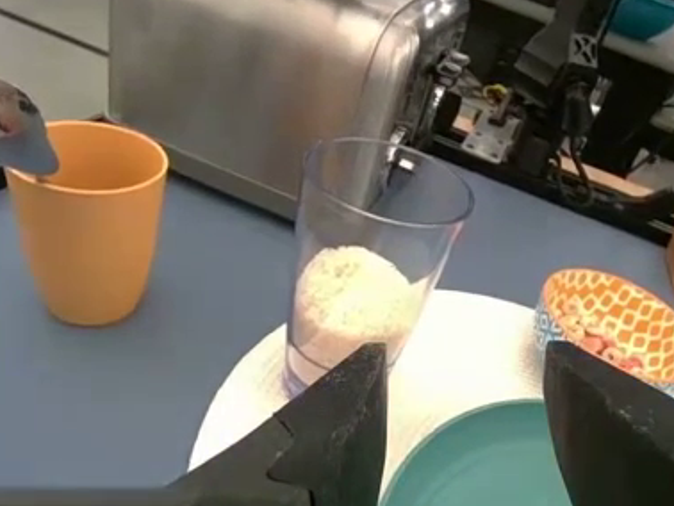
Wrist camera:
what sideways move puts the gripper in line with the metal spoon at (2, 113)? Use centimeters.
About 18cm to the left, I think.
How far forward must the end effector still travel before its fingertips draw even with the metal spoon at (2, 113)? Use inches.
6in in the pointing direction.
